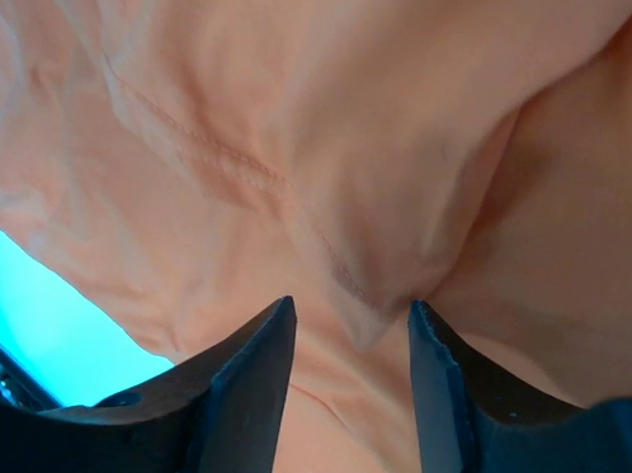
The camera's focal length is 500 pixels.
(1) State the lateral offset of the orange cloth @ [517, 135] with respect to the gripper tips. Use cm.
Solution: Right 4.1 cm
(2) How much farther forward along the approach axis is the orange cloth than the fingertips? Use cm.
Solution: 1.8 cm
